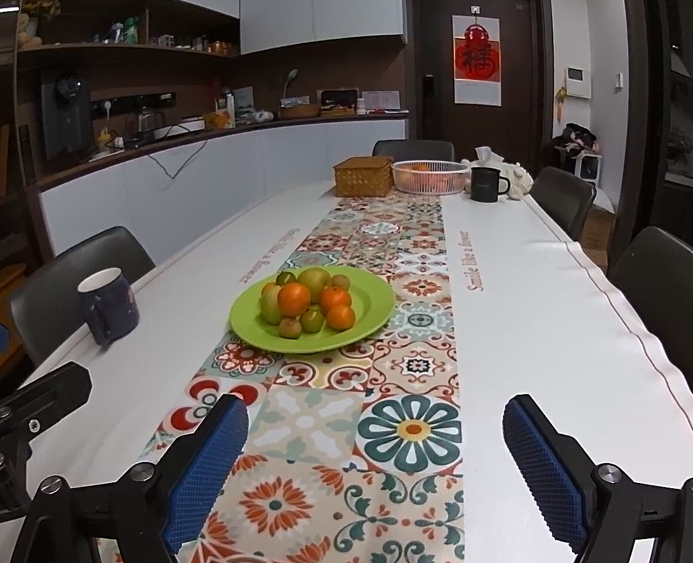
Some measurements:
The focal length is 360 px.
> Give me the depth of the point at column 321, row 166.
214.4 cm, roughly.
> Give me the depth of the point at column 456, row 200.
99.4 cm, roughly.
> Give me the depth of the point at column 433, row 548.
19.2 cm, roughly.
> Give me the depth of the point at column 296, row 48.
192.9 cm, roughly.
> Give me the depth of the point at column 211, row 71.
207.4 cm, roughly.
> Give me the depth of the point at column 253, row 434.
30.1 cm, roughly.
